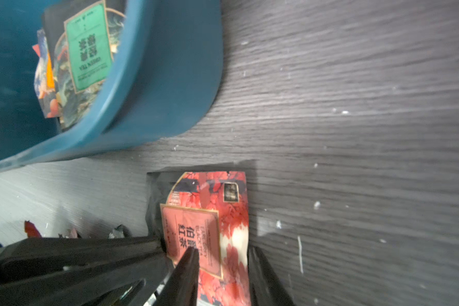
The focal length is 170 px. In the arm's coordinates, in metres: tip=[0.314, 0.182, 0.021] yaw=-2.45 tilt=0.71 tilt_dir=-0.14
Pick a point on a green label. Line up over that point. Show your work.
Green label: pixel (86, 28)
Where the gripper would land: (231, 252)
Gap right in the picture ≈ -0.088 m
Gap up in the picture ≈ 0.129 m
Picture right, in the arm's axes = (cos(yaw), sin(yaw)) = (cos(-2.45), sin(-2.45)) = (-0.770, -0.638)
Picture up, in the arm's axes = (-sin(yaw), cos(yaw)) = (0.638, -0.770)
Move = gap right * picture right + gap up * picture up = -0.088 * (-0.770, -0.638) + 0.129 * (0.638, -0.770) = (0.150, -0.043) m
Target = tip + move = (0.314, 0.182) + (0.150, -0.043) = (0.464, 0.139) m
Distance to move = sqrt(0.150^2 + (-0.043)^2) = 0.156 m
Lined up before moving (within 0.02 m)? 0.156 >= 0.02, so no
